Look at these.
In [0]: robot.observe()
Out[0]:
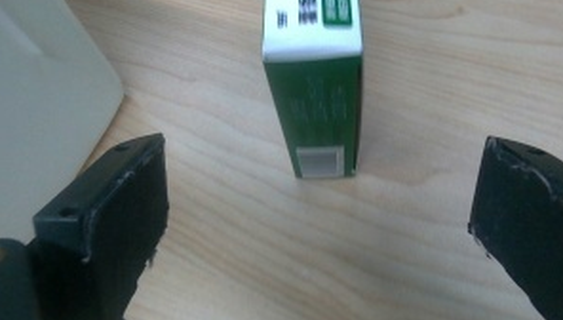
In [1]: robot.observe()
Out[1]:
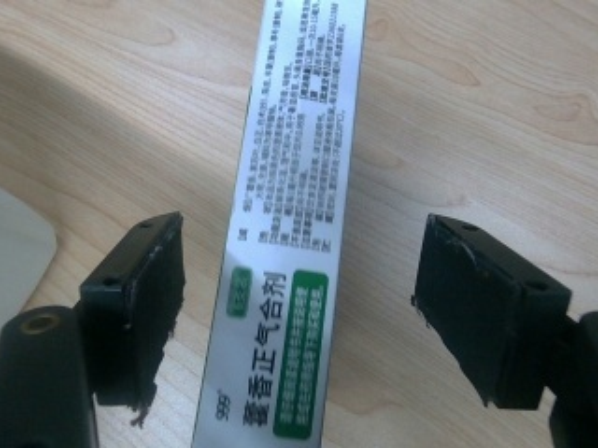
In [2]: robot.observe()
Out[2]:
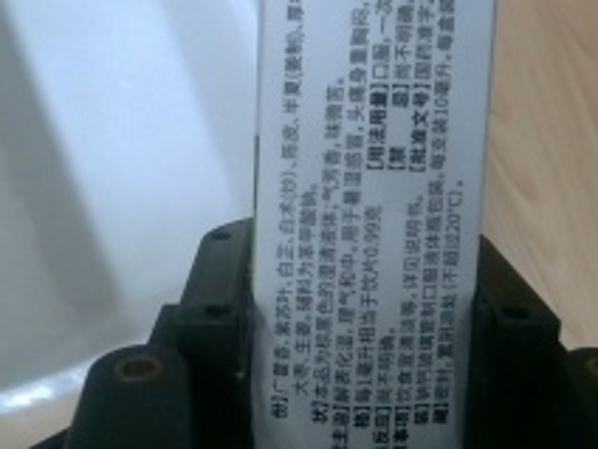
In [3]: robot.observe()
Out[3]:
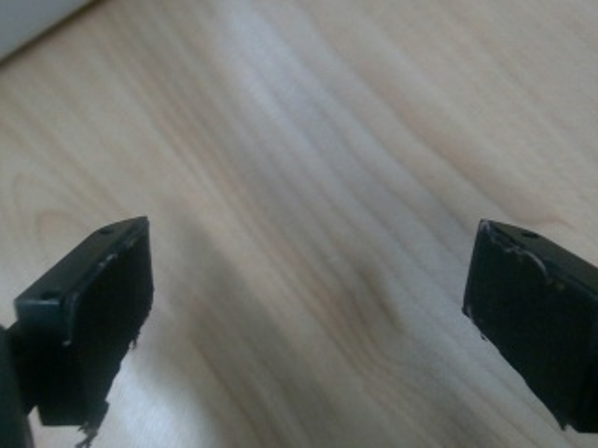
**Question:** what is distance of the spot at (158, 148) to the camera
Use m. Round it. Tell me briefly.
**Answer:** Maybe 0.13 m.

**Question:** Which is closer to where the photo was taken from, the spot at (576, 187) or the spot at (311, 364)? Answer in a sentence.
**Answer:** That would be the spot at (311, 364).

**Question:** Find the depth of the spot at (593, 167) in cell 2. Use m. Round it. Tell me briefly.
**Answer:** Somewhere near 0.36 m.

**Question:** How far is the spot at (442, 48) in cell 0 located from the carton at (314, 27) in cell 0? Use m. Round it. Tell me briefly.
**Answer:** approx 0.13 m

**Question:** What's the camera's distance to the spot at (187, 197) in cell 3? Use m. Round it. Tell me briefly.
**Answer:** 0.13 m from the camera.

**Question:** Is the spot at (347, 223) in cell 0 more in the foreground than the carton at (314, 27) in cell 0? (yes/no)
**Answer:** No.

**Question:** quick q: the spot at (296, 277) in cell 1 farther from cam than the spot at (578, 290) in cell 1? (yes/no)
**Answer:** No.

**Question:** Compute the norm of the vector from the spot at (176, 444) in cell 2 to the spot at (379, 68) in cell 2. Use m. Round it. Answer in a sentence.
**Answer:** It comes to 0.05 m.

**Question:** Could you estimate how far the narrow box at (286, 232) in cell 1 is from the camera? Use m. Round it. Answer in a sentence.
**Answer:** Its depth is about 0.09 m.

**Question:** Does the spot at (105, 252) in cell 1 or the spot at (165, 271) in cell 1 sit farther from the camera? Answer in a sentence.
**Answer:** The spot at (105, 252) in cell 1 is further away.

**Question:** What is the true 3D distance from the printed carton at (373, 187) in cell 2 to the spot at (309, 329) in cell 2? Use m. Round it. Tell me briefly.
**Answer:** 0.02 m

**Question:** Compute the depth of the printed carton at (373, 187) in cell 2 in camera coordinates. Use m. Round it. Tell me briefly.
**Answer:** Maybe 0.08 m.

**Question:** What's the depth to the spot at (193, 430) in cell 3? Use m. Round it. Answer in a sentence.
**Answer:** The depth is 0.11 m.

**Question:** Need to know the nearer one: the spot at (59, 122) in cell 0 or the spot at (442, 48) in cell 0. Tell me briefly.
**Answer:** Should be the spot at (59, 122) in cell 0.

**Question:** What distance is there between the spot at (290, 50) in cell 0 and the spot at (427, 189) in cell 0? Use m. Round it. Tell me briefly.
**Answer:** Somewhere around 0.11 m.

